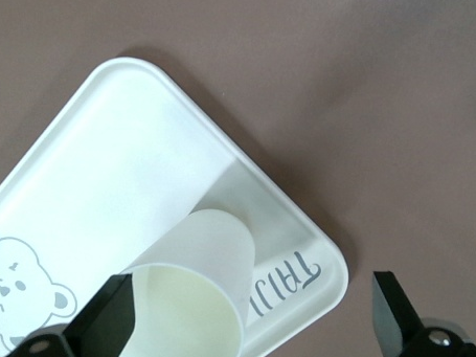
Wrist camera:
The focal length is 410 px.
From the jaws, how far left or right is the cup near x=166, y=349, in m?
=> 0.051 metres left
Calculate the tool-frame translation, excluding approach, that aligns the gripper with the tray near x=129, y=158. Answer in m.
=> 0.088 metres left; 0.029 metres up
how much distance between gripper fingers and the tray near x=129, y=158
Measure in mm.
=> 144 millimetres
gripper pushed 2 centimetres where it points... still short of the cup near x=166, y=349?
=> yes
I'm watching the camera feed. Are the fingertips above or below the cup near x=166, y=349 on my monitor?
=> above
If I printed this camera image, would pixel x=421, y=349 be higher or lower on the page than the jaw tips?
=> lower
